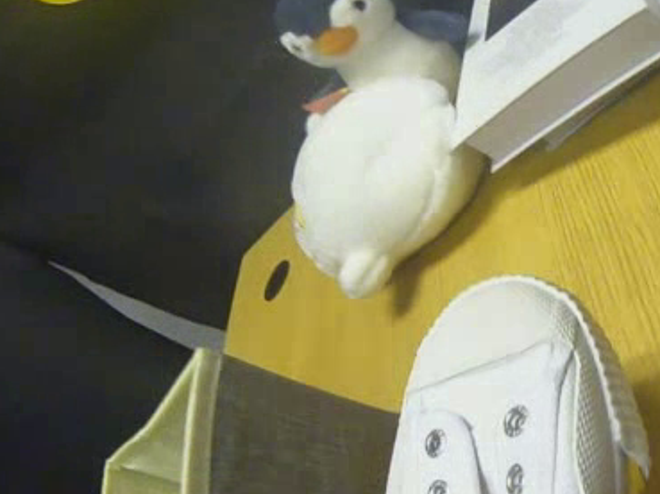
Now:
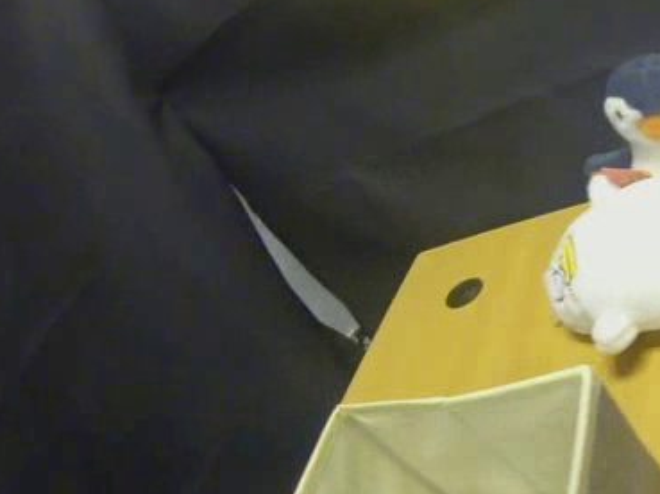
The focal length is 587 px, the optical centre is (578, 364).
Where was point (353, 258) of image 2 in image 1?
[201, 286]
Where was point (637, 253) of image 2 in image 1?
[351, 178]
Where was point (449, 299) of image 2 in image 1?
[267, 292]
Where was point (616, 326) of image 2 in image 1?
[359, 265]
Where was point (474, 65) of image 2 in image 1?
[195, 60]
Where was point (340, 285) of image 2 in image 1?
[202, 313]
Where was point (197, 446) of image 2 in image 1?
out of view
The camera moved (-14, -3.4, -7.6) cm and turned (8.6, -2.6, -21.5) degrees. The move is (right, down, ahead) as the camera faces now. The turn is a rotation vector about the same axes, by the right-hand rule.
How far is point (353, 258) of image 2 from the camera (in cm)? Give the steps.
Same point in image 1: (201, 286)
Lens distortion: too large to triangulate
Depth ≈ 101.8 cm
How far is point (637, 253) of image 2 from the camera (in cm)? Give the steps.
Same point in image 1: (351, 178)
Lens distortion: too large to triangulate
Depth ≈ 47.6 cm
